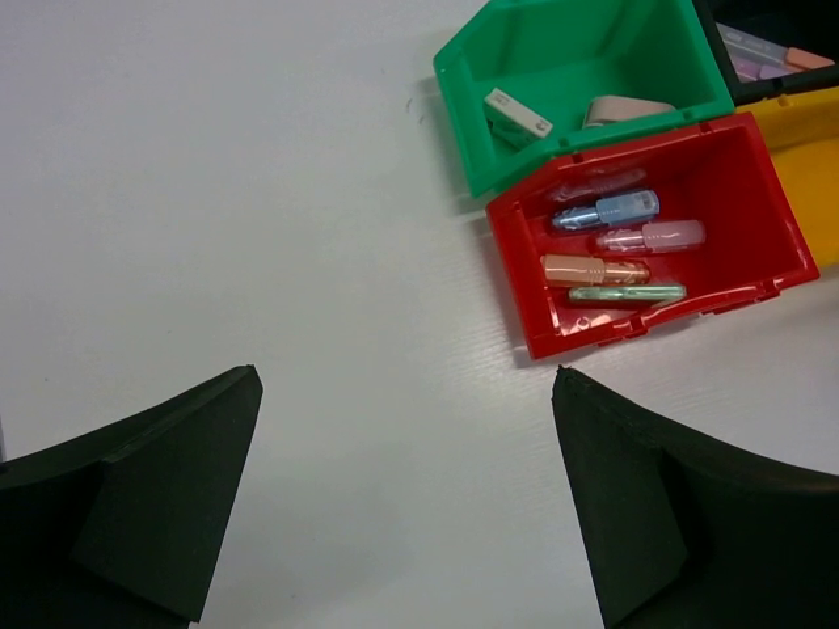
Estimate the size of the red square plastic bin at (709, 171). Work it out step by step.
Actual size ≈ 18.4 cm
Opposite edges: (507, 272), (783, 195)
Size in the image = √((783 − 507)² + (272 − 195)²) = 287 px
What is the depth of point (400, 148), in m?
0.41
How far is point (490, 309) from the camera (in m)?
0.39
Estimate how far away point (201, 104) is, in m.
0.41
